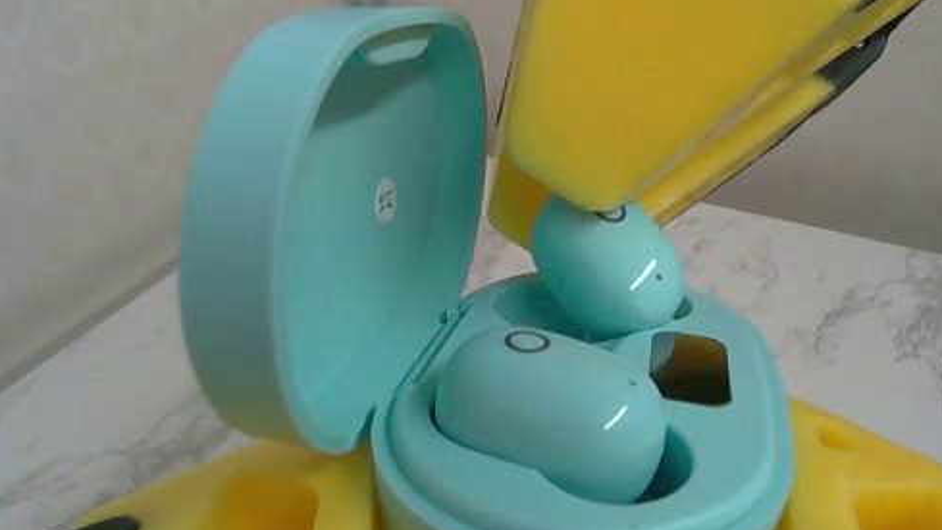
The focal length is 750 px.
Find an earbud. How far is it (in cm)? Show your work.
Position in the image: (549, 403)
Endpoints: (450, 361), (662, 454)
Apparent size = sqrt((662 - 450)^2 + (454 - 361)^2) = 232 px
True size: about 2.0 cm
Depth = focal length * true size / apparent size = 750 * 2.0 / 232 = 6.5 cm
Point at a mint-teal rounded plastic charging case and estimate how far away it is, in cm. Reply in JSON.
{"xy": [336, 201], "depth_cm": 7.5}
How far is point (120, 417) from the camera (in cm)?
49.5
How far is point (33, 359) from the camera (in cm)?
54.9
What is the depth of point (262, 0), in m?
0.700
